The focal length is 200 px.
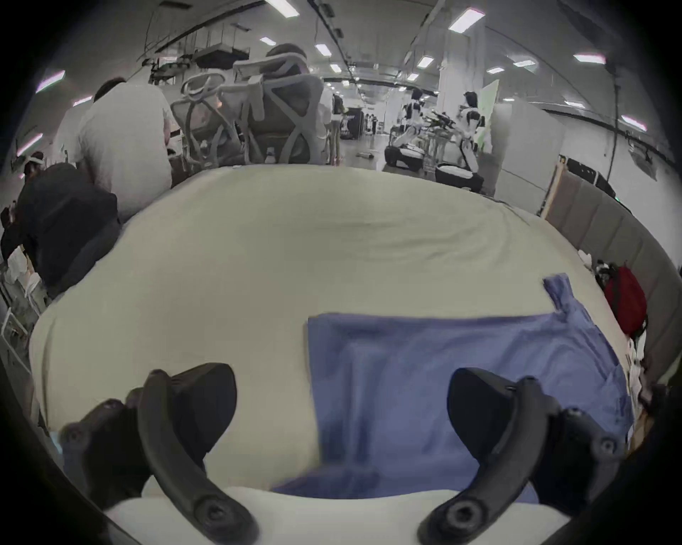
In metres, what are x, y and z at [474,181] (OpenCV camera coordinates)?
(1.868, -1.293, 2.267)

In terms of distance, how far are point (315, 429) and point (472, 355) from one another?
8.99 inches

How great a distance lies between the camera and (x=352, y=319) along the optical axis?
0.918 feet

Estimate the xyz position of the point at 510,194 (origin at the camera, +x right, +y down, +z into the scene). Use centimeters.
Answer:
(257.0, -120.6, 221.1)

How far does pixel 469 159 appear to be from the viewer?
218.5 cm

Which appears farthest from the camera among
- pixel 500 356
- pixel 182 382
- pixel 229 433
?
pixel 500 356

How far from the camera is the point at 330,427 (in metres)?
0.18

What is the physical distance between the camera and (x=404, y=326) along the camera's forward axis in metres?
0.27

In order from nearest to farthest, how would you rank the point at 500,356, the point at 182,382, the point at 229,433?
the point at 182,382 < the point at 229,433 < the point at 500,356

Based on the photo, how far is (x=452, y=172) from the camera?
231.4 centimetres

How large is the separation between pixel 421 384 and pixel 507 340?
0.18 metres

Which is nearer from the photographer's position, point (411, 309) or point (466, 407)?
point (466, 407)

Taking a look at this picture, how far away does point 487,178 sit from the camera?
2.41 m

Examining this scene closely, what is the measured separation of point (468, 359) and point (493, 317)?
0.12 m

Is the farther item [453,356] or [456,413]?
[453,356]

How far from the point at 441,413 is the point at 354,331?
15.5 cm

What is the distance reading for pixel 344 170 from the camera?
0.85 metres

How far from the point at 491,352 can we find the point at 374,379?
0.19m

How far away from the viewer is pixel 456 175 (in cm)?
230.0

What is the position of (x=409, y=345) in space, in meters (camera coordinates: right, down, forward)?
(0.092, 0.096, 0.251)

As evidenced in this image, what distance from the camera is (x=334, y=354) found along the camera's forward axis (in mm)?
239

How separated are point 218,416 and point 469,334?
0.32 metres

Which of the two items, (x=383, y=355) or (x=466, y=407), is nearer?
(x=466, y=407)
